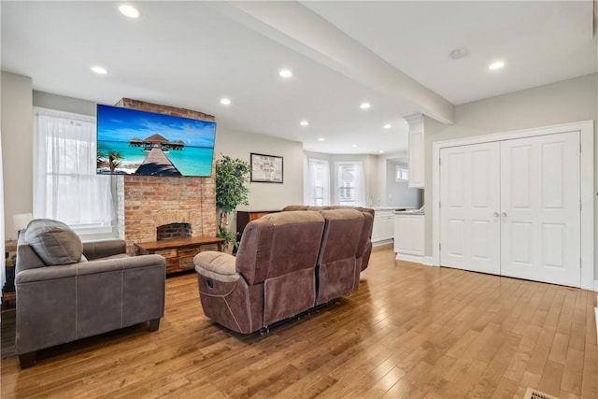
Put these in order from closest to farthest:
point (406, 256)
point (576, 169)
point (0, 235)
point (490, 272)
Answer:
point (0, 235) → point (576, 169) → point (490, 272) → point (406, 256)

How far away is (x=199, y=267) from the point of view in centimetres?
258

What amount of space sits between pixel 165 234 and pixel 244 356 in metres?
3.41

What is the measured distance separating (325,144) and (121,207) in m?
5.24

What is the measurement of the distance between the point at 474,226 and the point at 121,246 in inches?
203

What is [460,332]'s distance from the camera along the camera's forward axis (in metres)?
2.48

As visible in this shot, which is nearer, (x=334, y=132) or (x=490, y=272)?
(x=490, y=272)

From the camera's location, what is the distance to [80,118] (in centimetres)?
430

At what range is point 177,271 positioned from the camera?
4.37 metres

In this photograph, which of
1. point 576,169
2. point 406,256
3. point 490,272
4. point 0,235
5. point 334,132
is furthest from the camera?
point 334,132

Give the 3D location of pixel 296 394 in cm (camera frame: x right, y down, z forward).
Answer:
(-1, 117, 169)

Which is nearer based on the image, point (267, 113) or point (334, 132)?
point (267, 113)

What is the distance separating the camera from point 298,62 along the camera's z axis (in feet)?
10.4

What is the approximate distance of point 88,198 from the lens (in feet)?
14.3

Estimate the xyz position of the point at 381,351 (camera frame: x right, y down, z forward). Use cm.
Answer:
(63, 116, 216)

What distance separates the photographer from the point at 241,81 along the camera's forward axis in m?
3.70

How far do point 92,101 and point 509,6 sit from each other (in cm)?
540

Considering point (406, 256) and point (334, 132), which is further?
point (334, 132)

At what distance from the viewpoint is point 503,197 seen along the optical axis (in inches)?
168

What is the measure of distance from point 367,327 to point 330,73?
2.85 metres

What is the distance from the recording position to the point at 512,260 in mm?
4207

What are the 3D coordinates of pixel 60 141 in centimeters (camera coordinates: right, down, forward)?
(-349, -85, 412)

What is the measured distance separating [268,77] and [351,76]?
1.15 metres
